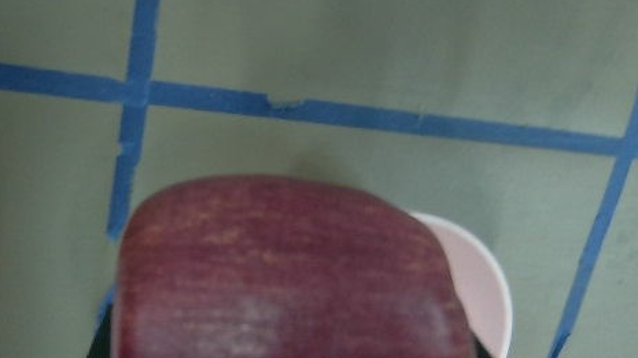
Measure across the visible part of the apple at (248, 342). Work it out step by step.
Real size ≈ 6.9 cm
Opposite edges: (113, 342), (472, 342)
Size in pixels = 472 - 113 = 359 px
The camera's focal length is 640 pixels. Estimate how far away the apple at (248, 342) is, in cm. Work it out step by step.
Distance from the camera = focal length * real size / size in pixels = 640 * 6.9 / 359 = 12.3 cm
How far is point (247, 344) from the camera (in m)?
0.114
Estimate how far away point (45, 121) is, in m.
0.252
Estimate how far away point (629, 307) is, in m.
0.351
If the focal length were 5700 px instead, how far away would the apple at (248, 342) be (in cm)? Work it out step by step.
Distance from the camera = focal length * real size / size in pixels = 5700 * 6.9 / 359 = 109.6 cm
